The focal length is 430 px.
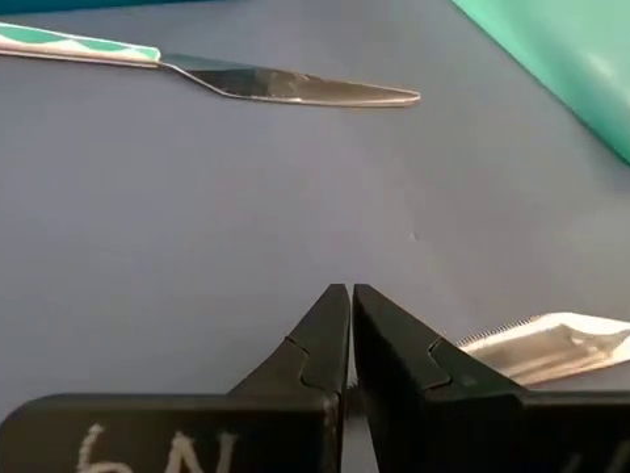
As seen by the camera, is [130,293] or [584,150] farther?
[584,150]

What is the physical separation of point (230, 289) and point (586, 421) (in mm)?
109

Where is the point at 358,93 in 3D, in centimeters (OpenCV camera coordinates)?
(2.0, -6.4, 19.1)

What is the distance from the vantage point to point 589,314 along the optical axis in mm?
138

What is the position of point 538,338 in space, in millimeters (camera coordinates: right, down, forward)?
(69, 31, 131)

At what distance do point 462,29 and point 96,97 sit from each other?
185 mm

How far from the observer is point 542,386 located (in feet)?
0.408

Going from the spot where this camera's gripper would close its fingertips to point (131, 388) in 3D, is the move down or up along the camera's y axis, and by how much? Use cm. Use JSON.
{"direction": "down", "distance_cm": 2.2}

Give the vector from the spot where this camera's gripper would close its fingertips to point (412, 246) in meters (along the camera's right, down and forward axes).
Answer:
(0.022, -0.015, 0.039)

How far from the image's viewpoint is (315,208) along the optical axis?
15.3 centimetres

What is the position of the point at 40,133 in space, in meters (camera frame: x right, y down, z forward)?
(-0.105, -0.039, 0.163)

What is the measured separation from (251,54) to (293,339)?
0.165m

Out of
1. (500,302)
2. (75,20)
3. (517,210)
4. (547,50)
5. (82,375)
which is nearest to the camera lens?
(82,375)

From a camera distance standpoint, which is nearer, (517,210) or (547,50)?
(517,210)

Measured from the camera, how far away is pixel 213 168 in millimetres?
160

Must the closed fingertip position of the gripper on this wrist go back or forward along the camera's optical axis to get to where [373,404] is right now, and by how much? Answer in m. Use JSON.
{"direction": "back", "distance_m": 0.022}

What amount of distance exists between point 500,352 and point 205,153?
0.123 metres

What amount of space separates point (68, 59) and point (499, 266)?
19.5 centimetres

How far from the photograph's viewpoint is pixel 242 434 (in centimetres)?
3.5

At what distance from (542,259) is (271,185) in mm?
100

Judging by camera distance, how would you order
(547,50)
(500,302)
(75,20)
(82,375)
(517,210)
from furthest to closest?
(75,20), (547,50), (517,210), (500,302), (82,375)

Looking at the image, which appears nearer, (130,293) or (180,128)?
(130,293)

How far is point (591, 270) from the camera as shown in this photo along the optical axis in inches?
5.86

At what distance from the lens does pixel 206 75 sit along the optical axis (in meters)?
0.186

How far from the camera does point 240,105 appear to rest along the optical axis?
18.0cm

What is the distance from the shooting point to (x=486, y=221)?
15.7 cm

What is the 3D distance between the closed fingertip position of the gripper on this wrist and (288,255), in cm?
4.0
